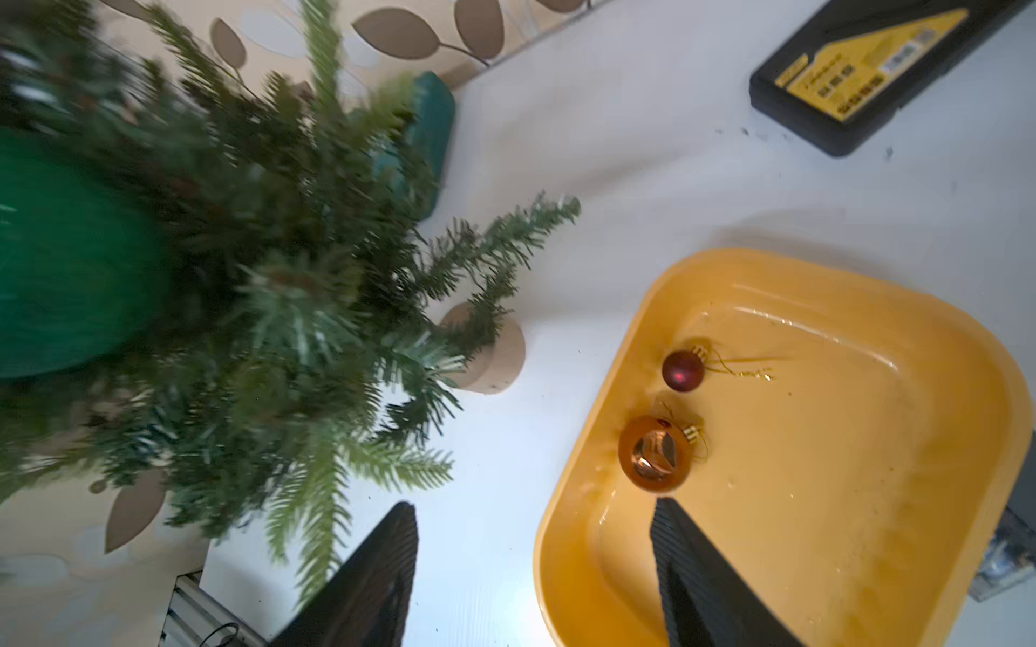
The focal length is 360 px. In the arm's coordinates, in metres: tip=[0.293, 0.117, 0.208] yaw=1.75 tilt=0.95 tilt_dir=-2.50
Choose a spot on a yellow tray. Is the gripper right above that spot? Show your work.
Yellow tray: pixel (847, 493)
Going straight down, the gripper lands at: (671, 486)
Error right in the image: about 0.092 m
Error up in the image: about -0.001 m
Image right, in the arm's axes = (cos(yaw), sin(yaw)) = (cos(1.75), sin(1.75)) = (-0.178, 0.984)
Image up, in the arm's axes = (-sin(yaw), cos(yaw)) = (-0.984, -0.178)
Move = error right * image right + error up * image up = 0.092 * (-0.178, 0.984) + (-0.001) * (-0.984, -0.178) = (-0.015, 0.091) m
Goal = tip + move = (0.293, 0.117) + (-0.015, 0.091) = (0.278, 0.208) m
Length of the move = sqrt((-0.015)^2 + 0.091^2) = 0.092 m
Lined up (within 0.02 m)? 0.092 >= 0.02, so no
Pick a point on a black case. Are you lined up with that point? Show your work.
Black case: pixel (789, 106)
Going straight down, the gripper lands at: (671, 486)
Error right in the image: about 0.111 m
Error up in the image: about 0.235 m
Image right, in the arm's axes = (cos(yaw), sin(yaw)) = (cos(1.75), sin(1.75)) = (-0.178, 0.984)
Image up, in the arm's axes = (-sin(yaw), cos(yaw)) = (-0.984, -0.178)
Move = error right * image right + error up * image up = 0.111 * (-0.178, 0.984) + 0.235 * (-0.984, -0.178) = (-0.251, 0.067) m
Goal = tip + move = (0.293, 0.117) + (-0.251, 0.067) = (0.042, 0.184) m
Length of the move = sqrt((-0.251)^2 + 0.067^2) = 0.260 m
Lined up (within 0.02 m)? 0.260 >= 0.02, so no
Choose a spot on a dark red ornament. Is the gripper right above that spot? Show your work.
Dark red ornament: pixel (681, 367)
Going straight down, the gripper lands at: (671, 486)
Error right in the image: about 0.016 m
Error up in the image: about 0.071 m
Image right, in the arm's axes = (cos(yaw), sin(yaw)) = (cos(1.75), sin(1.75)) = (-0.178, 0.984)
Image up, in the arm's axes = (-sin(yaw), cos(yaw)) = (-0.984, -0.178)
Move = error right * image right + error up * image up = 0.016 * (-0.178, 0.984) + 0.071 * (-0.984, -0.178) = (-0.073, 0.003) m
Goal = tip + move = (0.293, 0.117) + (-0.073, 0.003) = (0.220, 0.120) m
Length of the move = sqrt((-0.073)^2 + 0.003^2) = 0.073 m
Lined up (within 0.02 m)? 0.073 >= 0.02, so no
